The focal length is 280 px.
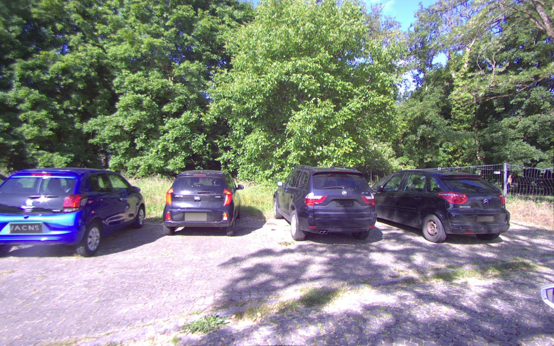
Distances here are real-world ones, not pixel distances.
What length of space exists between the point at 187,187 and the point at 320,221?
2925mm

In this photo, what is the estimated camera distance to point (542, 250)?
603 cm

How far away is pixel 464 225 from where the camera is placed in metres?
6.09

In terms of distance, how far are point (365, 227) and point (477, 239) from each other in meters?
3.13

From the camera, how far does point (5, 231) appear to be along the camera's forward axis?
4515mm

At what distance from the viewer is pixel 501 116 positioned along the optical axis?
32.0 meters

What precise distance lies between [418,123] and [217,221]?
2502 centimetres

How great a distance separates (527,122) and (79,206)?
36082mm

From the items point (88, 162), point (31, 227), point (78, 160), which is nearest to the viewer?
point (31, 227)

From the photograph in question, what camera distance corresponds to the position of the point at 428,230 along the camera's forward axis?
22.2 ft

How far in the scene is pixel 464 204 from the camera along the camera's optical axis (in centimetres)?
626

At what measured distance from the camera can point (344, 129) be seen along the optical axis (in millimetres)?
14826

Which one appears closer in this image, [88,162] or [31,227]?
[31,227]

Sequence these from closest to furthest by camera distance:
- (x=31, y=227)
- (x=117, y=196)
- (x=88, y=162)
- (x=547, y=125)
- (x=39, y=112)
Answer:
(x=31, y=227), (x=117, y=196), (x=39, y=112), (x=88, y=162), (x=547, y=125)

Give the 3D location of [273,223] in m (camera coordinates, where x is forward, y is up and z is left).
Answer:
(8.22, -1.35, 0.17)

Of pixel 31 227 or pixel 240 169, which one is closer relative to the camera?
pixel 31 227

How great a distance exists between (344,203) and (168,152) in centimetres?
1687

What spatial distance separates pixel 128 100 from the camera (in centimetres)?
1611

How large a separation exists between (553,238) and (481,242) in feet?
7.55

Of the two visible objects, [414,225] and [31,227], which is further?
[414,225]

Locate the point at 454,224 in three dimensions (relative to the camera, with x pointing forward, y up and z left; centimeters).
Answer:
(619, -104, -383)

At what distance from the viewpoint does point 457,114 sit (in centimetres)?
2734

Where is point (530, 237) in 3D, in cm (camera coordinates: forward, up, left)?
(732, -154, -648)
